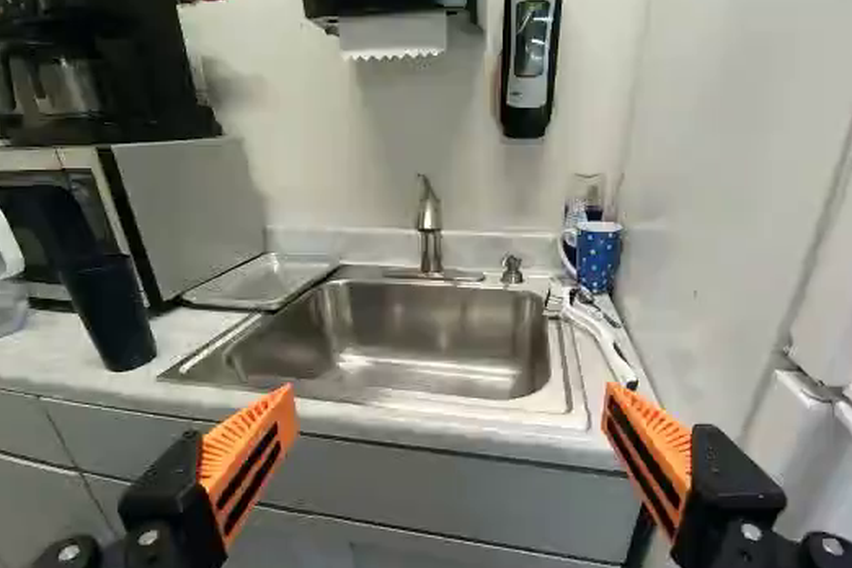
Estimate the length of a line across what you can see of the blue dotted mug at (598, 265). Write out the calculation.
Actual size ≈ 14.6 cm
Edge pixels: (597, 293), (600, 222)
Apparent size = √((600 - 597)² + (293 - 222)²) = 71 px
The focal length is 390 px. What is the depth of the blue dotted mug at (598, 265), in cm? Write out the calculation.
Depth = focal length × actual size / apparent size = 390 × 14.6 / 71 = 80.2 cm
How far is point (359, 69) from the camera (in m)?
0.901
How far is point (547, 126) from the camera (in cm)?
80.5
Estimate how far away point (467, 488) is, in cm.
50.8
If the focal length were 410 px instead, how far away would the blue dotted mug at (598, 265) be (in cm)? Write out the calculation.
Depth = focal length × actual size / apparent size = 410 × 14.6 / 71 = 84.3 cm
